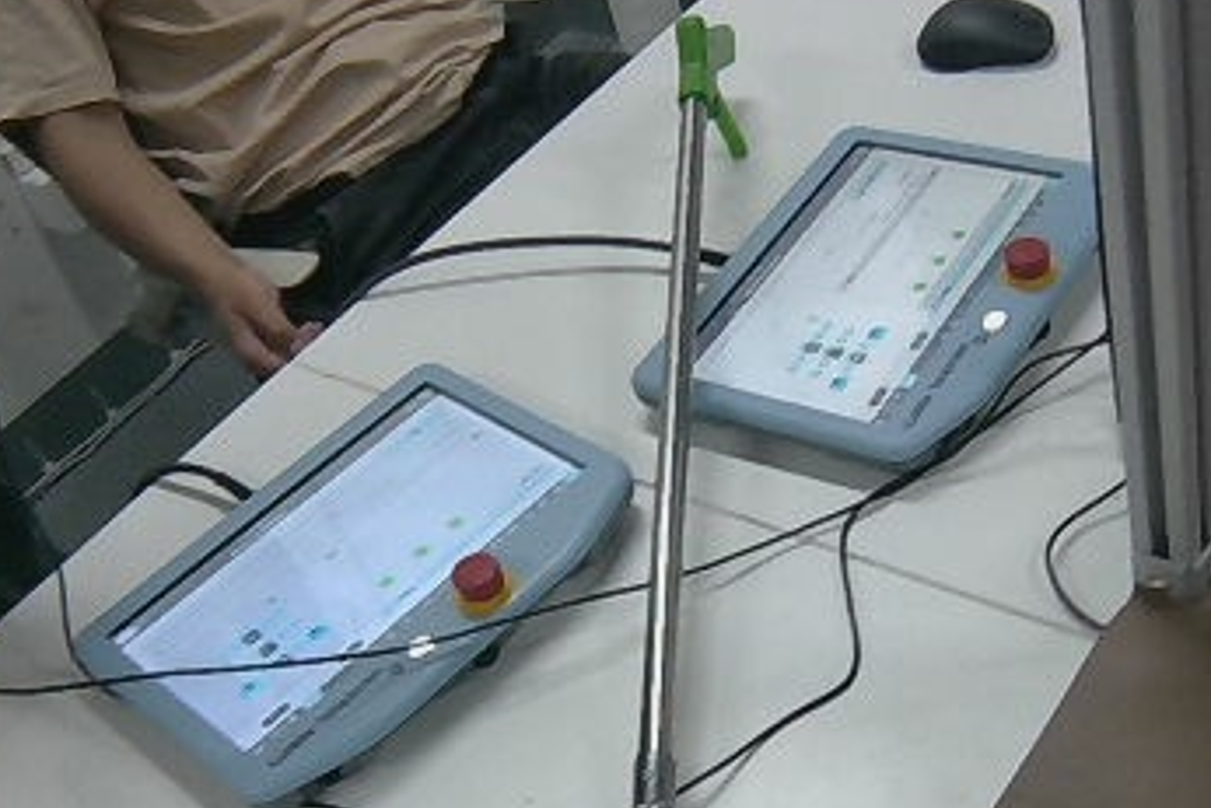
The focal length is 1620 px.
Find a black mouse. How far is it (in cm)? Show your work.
Pixel: (981, 29)
Endpoints: (922, 31), (1051, 31)
Size in pixels = 1051 - 922 = 129 px
True size: about 9.9 cm
Depth = focal length * true size / size in pixels = 1620 * 9.9 / 129 = 124.3 cm
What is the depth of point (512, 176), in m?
1.308
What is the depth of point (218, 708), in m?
0.936
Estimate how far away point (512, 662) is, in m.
0.947
